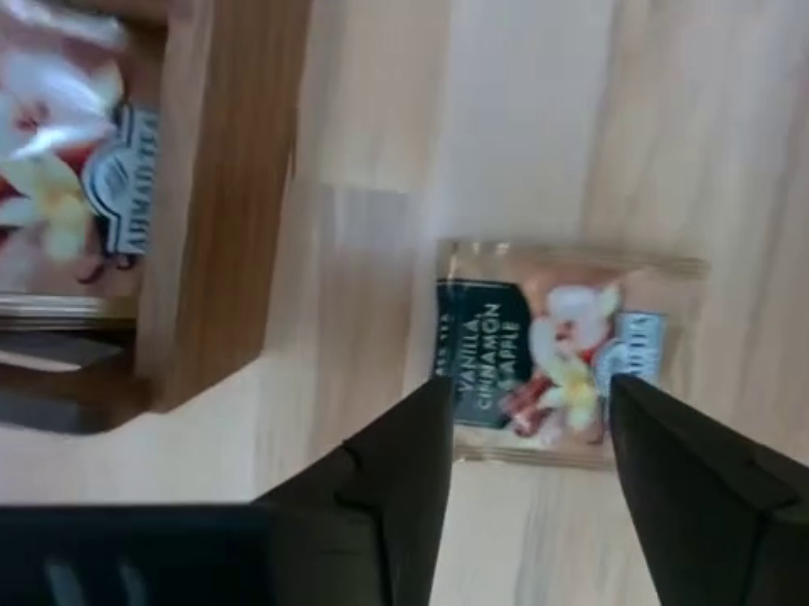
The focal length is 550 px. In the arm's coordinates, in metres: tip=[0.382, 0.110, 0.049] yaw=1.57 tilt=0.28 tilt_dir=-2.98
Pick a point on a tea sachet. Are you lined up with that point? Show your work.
Tea sachet: pixel (558, 344)
Where the gripper would land: (529, 361)
Offset right in the image ~ 0.008 m
Offset up in the image ~ 0.005 m
Image right, in the arm's axes = (cos(yaw), sin(yaw)) = (cos(1.57), sin(1.57)) = (0.001, 1.000)
Image up, in the arm's axes = (-sin(yaw), cos(yaw)) = (-1.000, 0.001)
Move = offset right * image right + offset up * image up = 0.008 * (0.001, 1.000) + 0.005 * (-1.000, 0.001) = (-0.005, 0.008) m
New position = tip + move = (0.382, 0.110) + (-0.005, 0.008) = (0.377, 0.118) m
Length of the move = sqrt((-0.005)**2 + 0.008**2) = 0.009 m
Lined up (within 0.02 m)? 0.009 < 0.02, so yes
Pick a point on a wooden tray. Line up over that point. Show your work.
Wooden tray: pixel (223, 201)
Where the gripper would land: (529, 361)
Offset right in the image ~ -0.072 m
Offset up in the image ~ 0.043 m
Image right, in the arm's axes = (cos(yaw), sin(yaw)) = (cos(1.57), sin(1.57)) = (0.001, 1.000)
Image up, in the arm's axes = (-sin(yaw), cos(yaw)) = (-1.000, 0.001)
Move = offset right * image right + offset up * image up = -0.072 * (0.001, 1.000) + 0.043 * (-1.000, 0.001) = (-0.043, -0.072) m
New position = tip + move = (0.382, 0.110) + (-0.043, -0.072) = (0.339, 0.038) m
Length of the move = sqrt((-0.043)**2 + (-0.072)**2) = 0.084 m
Lined up to begin with (within 0.02 m)? 0.084 >= 0.02, so no
